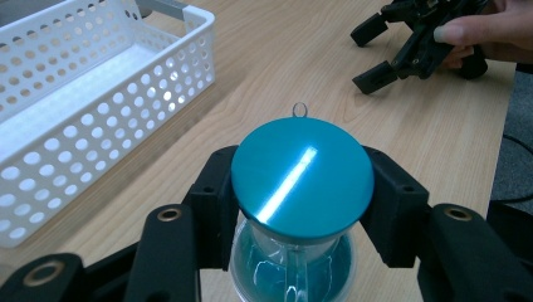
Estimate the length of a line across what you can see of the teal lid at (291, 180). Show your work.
Physical span ≈ 4.2 cm
Edge pixels: (231, 180), (372, 180)
Span in the image = 372 − 231 = 141 px
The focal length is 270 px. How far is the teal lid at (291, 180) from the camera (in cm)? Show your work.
Distance from the camera = focal length × physical span / span in the image = 270 × 4.2 / 141 = 8.0 cm
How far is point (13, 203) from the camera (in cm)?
18.4
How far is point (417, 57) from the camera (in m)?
0.243
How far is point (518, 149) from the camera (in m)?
1.030
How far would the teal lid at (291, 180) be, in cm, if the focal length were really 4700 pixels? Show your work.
Distance from the camera = focal length × physical span / span in the image = 4700 × 4.2 / 141 = 140.0 cm
